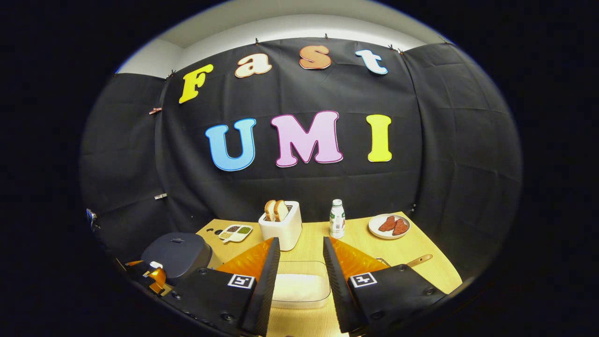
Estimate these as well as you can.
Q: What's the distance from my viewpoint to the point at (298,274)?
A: 355mm
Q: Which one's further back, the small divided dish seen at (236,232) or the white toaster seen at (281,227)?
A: the small divided dish
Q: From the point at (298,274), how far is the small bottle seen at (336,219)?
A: 294mm
